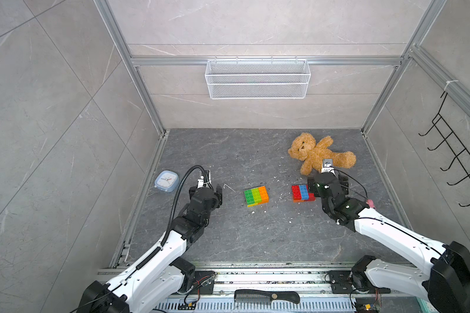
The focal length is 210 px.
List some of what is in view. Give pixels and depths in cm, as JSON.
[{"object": "black comb", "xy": [241, 294], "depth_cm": 72.3}]
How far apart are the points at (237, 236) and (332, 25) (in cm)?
91.4
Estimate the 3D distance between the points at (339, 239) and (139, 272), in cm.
70.7
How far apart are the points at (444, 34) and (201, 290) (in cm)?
124.3
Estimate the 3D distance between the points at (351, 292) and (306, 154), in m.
0.556
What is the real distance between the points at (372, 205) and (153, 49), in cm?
115.0
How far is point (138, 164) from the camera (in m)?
1.039
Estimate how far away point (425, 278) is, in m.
0.483
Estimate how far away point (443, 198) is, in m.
0.773
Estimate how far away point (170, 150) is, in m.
1.143
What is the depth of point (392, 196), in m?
1.019
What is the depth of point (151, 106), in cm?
110.3
